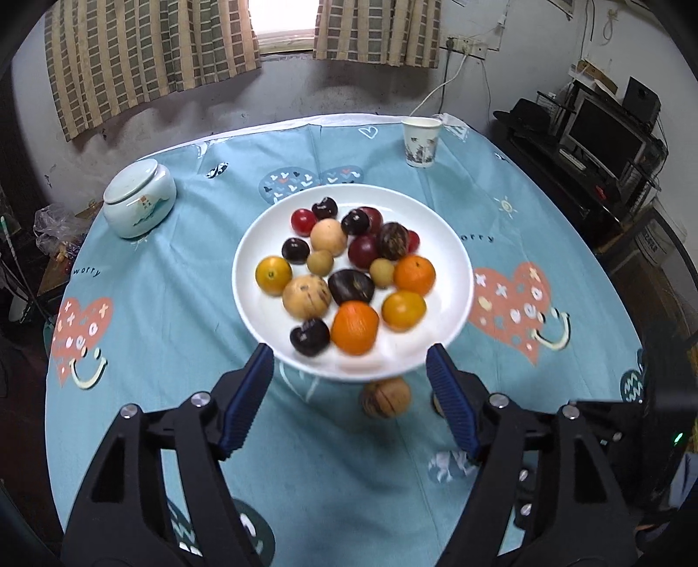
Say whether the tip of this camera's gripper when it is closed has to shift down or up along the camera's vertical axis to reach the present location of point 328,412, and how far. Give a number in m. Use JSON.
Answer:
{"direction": "down", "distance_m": 0.084}

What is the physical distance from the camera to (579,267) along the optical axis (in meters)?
0.315

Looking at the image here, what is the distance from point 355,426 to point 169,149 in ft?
2.207

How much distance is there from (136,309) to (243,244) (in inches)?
6.52

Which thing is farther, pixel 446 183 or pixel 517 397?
pixel 446 183

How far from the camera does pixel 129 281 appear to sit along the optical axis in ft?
0.895

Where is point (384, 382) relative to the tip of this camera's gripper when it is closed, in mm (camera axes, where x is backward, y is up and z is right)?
(-72, -50, 29)

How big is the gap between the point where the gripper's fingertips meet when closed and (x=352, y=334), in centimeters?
8.3

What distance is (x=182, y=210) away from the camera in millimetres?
356

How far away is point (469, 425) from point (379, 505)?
0.567 ft

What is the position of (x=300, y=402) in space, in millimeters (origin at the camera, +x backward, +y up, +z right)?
(-216, -111, -43)

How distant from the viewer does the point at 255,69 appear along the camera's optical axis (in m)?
0.693

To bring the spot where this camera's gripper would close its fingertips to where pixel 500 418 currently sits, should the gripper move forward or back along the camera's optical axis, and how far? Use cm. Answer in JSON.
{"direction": "back", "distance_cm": 6.5}

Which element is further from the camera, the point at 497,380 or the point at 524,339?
the point at 524,339

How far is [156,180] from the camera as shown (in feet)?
1.005

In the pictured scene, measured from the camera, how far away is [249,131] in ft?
1.664

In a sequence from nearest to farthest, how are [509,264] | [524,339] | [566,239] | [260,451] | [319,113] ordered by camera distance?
1. [260,451]
2. [524,339]
3. [509,264]
4. [566,239]
5. [319,113]

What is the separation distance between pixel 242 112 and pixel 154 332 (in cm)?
94.4

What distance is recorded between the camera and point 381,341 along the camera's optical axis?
0.248m

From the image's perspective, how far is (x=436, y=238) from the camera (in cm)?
31.4

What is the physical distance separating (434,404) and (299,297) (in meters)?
0.159

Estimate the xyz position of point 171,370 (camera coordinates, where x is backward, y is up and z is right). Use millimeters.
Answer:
(-218, -95, -181)

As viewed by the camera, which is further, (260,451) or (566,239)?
(566,239)

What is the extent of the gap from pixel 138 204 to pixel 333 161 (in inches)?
12.92

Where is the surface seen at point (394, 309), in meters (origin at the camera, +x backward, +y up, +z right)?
(-0.235, -0.028, 0.040)

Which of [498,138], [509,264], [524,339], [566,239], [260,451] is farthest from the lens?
[498,138]

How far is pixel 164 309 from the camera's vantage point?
0.842ft
